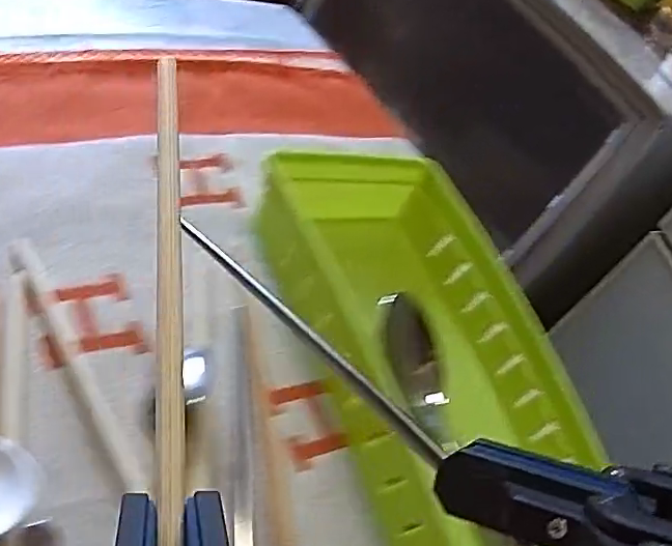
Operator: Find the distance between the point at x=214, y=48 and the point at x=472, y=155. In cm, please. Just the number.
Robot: 46.1
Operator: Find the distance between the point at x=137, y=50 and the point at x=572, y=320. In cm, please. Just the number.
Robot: 58.9
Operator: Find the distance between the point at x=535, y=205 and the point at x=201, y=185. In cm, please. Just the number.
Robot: 53.4
